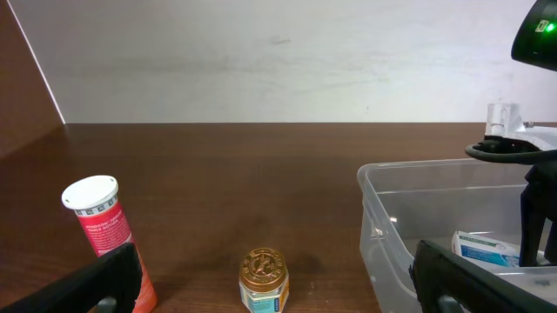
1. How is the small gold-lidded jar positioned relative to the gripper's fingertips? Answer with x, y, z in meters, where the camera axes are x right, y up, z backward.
(-0.012, -0.064, -0.142)
